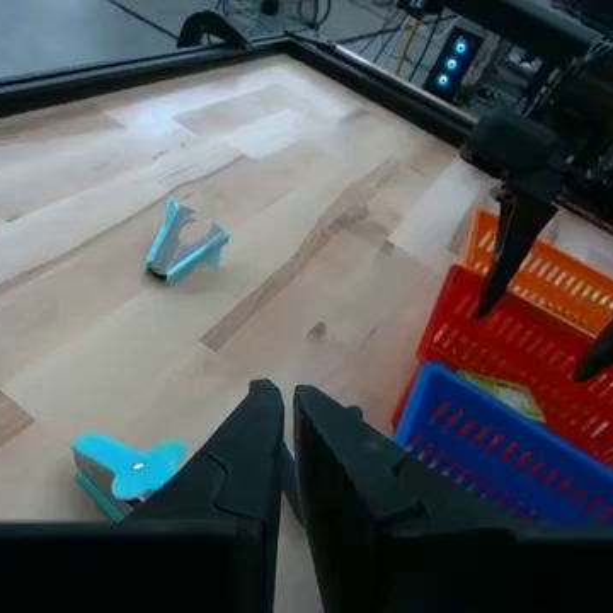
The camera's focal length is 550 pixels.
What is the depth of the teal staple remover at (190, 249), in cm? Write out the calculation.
True size: about 4.5 cm
Edges: (157, 235), (218, 261)
Size in pixels = sqrt((218 - 157)^2 + (261 - 235)^2) = 66 px
Distance from the camera = focal length * true size / size in pixels = 550 * 4.5 / 66 = 37.5 cm
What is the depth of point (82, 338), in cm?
29.6
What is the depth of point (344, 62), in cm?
81.9
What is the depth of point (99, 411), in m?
0.268
